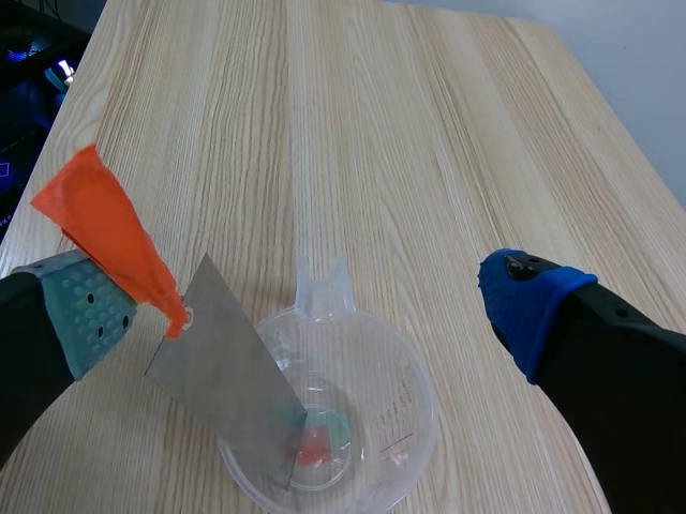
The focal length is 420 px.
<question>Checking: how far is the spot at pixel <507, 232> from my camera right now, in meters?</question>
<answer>0.366</answer>
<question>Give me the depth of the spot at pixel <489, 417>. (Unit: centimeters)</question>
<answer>27.1</answer>
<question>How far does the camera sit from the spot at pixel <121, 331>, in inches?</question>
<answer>4.0</answer>
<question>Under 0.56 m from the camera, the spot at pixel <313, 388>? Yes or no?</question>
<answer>Yes</answer>
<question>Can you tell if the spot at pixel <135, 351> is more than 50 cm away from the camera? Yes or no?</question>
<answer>No</answer>
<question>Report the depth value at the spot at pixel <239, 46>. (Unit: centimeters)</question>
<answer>46.0</answer>
